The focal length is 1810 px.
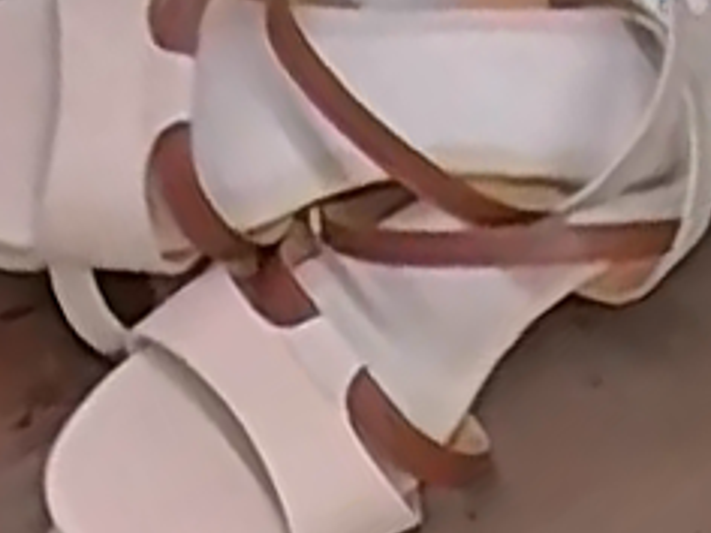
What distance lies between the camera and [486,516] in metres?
0.494

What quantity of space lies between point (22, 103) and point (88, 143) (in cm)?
2.7

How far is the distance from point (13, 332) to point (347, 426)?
0.399 feet

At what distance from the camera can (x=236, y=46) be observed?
515 mm

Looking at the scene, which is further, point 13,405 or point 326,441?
point 13,405

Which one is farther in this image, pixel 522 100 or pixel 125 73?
pixel 522 100

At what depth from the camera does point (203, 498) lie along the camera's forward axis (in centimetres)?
47.5

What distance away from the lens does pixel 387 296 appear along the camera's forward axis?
520 mm

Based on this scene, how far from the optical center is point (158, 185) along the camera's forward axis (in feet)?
1.625

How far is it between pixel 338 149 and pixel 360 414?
8.6 cm

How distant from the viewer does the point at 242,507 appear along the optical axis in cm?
47.3

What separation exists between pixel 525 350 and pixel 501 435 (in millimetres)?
30

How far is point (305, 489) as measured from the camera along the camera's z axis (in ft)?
1.552

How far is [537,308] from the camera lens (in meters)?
0.520

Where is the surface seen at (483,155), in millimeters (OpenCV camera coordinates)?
(37, -32, 525)

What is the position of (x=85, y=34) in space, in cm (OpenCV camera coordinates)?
(-7.3, -6.3, 49.6)

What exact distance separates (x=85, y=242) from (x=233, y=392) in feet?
0.198

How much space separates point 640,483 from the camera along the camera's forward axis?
19.73 inches

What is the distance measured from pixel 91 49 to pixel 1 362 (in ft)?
0.332

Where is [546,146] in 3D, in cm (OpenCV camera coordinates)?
(5.6, -3.5, 52.3)
